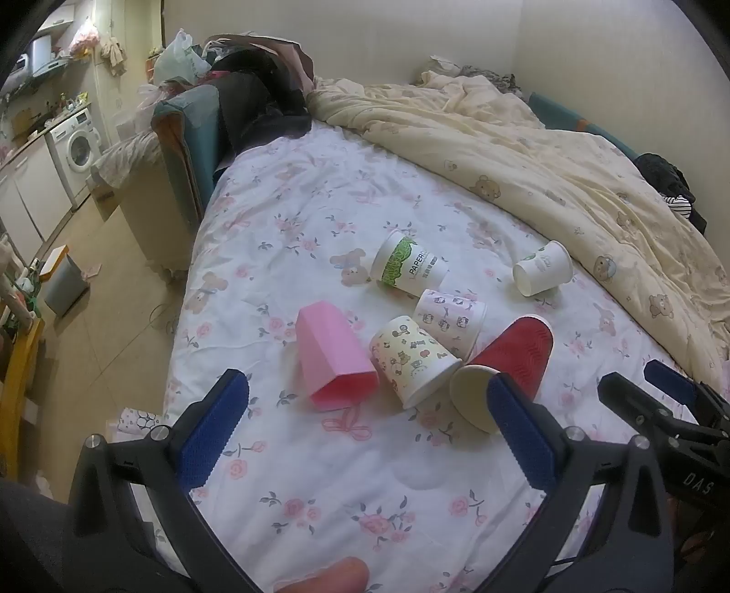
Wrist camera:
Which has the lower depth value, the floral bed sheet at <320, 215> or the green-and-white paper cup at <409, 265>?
The green-and-white paper cup sits closer.
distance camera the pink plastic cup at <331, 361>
It's 0.226 m away.
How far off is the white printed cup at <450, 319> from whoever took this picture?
Its depth is about 0.275 m.
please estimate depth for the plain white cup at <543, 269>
About 0.347 m from the camera.
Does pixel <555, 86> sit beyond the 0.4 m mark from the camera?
Yes.
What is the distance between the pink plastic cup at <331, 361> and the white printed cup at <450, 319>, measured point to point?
I get 0.127 m.
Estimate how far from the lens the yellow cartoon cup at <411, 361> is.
Roughly 0.237 m.
